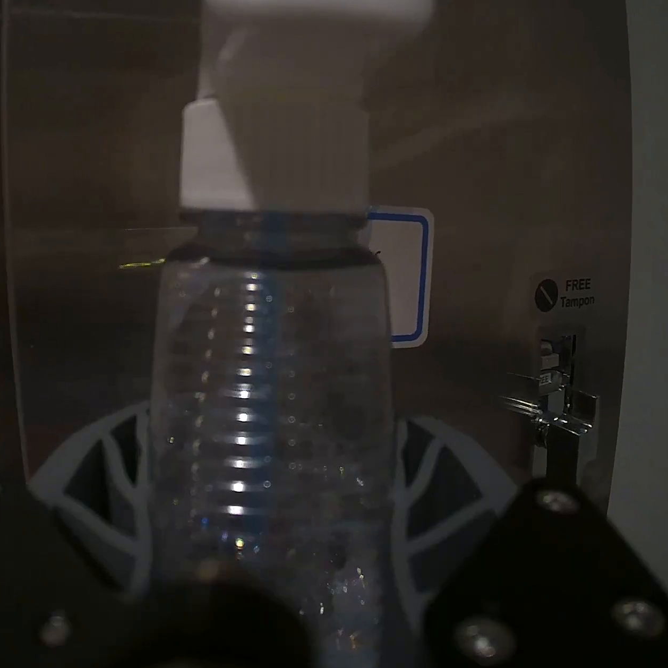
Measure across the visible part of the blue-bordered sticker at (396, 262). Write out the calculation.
Real span ~ 5.6 cm
Edge pixels: (392, 343), (399, 207)
Span in pixels = sqrt((399 - 392)**2 + (343 - 207)**2) = 136 px
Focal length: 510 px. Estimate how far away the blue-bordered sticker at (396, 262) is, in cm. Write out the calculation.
Distance from the camera = focal length * real span / span in pixels = 510 * 5.6 / 136 = 21.0 cm
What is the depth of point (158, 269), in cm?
17.7
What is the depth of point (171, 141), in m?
0.17
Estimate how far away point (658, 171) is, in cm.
35.6
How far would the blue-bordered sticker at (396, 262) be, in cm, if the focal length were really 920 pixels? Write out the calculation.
Distance from the camera = focal length * real span / span in pixels = 920 * 5.6 / 136 = 37.9 cm
